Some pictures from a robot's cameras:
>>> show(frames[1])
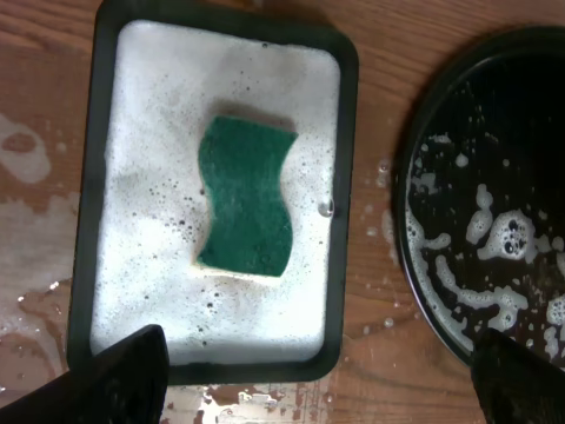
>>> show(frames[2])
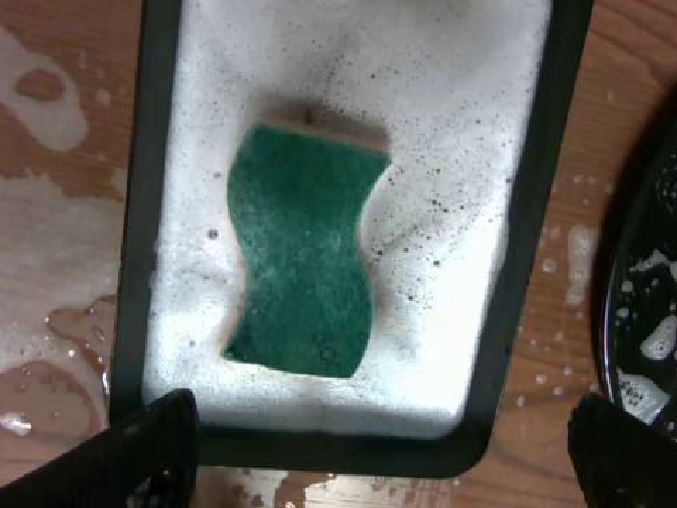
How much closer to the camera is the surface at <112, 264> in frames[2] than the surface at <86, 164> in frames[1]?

4 centimetres

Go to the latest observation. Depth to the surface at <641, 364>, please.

27 centimetres

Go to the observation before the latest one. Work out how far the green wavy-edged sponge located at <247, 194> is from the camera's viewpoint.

29 centimetres

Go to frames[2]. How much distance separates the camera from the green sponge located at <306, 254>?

22 centimetres

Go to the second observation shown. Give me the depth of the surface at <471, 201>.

24 centimetres

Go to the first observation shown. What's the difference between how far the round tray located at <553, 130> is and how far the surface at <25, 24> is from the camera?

6 centimetres

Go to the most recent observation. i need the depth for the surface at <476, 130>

23 centimetres

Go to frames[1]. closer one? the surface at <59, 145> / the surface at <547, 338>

the surface at <59, 145>

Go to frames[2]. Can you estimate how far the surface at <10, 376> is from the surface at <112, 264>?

8 centimetres

